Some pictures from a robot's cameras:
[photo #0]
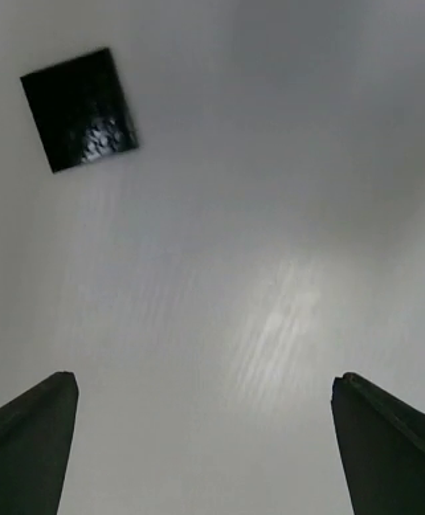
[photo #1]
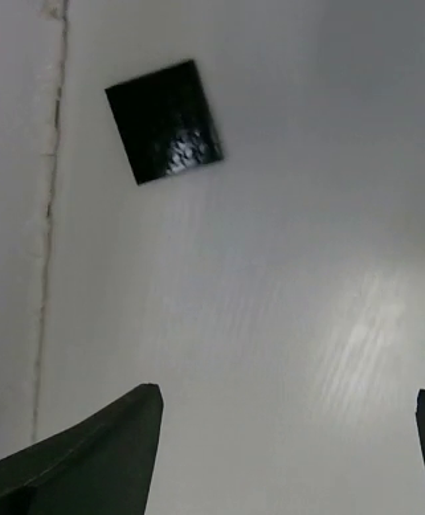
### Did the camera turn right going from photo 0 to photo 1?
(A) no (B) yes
(A) no

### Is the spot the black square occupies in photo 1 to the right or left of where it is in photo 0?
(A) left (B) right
(B) right

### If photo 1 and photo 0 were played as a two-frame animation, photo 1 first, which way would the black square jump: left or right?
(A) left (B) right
(A) left

